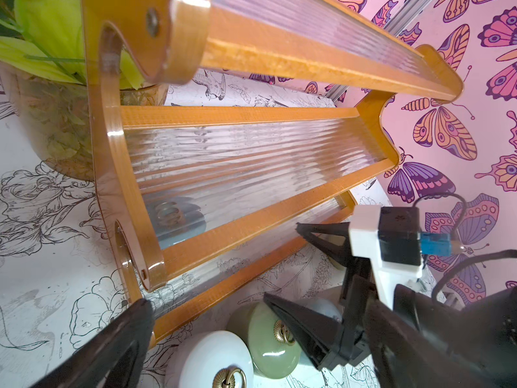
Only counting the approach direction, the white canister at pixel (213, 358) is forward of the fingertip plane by 0.06 m.
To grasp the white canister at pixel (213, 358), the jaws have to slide left.
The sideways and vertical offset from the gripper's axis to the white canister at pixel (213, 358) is 0.04 m left and 0.14 m down.
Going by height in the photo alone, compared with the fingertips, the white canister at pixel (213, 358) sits lower.
